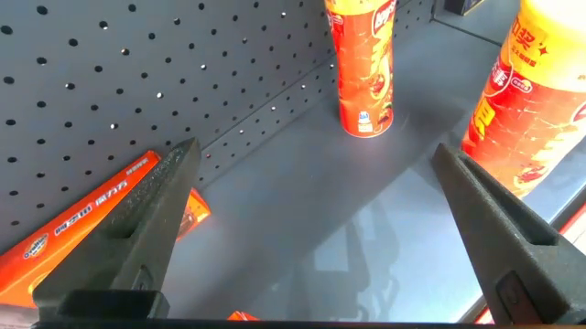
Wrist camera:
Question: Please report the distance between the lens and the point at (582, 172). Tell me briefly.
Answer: Estimated at 30.8 centimetres.

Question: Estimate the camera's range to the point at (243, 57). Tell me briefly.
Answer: Roughly 30.6 centimetres.

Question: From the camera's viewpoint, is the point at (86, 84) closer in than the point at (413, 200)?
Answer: Yes.

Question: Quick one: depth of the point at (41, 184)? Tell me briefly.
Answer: Its depth is about 25.5 centimetres.

